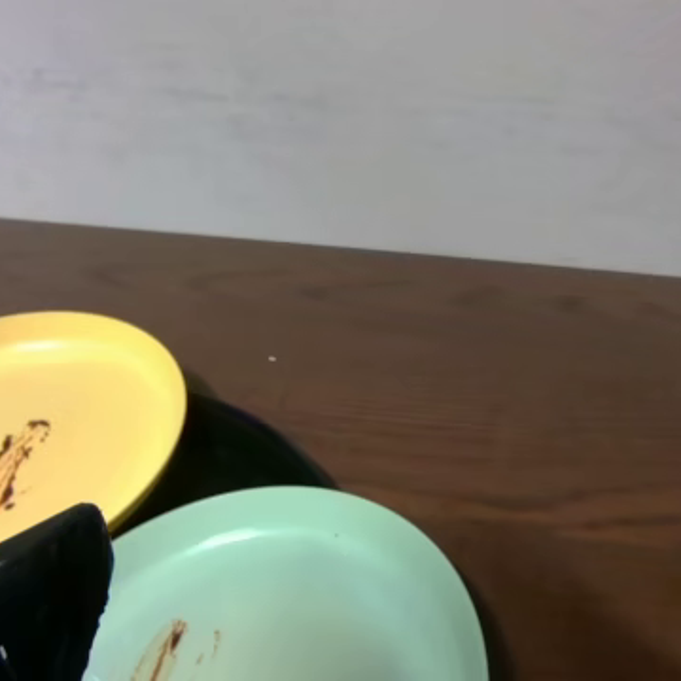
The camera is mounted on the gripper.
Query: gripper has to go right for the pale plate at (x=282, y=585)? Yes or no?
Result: No.
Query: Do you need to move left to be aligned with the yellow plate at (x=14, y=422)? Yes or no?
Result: Yes.
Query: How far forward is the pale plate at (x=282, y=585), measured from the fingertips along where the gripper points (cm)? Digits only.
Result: 12.6
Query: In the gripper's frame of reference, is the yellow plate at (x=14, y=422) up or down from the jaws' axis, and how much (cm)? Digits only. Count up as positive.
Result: -11.5
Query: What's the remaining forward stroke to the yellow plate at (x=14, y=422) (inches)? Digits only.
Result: 8.6
